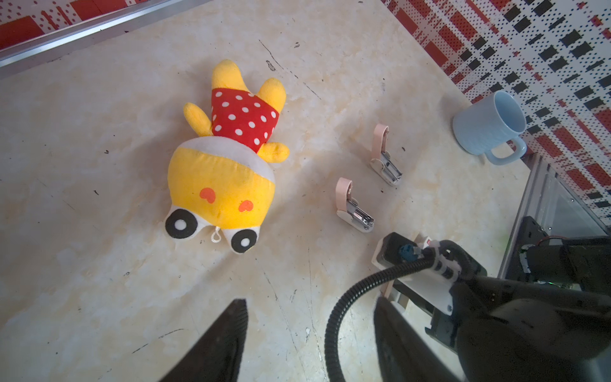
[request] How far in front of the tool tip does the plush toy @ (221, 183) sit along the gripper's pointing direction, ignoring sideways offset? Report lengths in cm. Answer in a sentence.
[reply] Along the gripper's pointing direction, the plush toy @ (221, 183) lies ahead of the fingertips by 13.7 centimeters.
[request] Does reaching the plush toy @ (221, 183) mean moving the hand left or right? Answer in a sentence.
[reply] To line up with the plush toy @ (221, 183), the gripper must shift left.
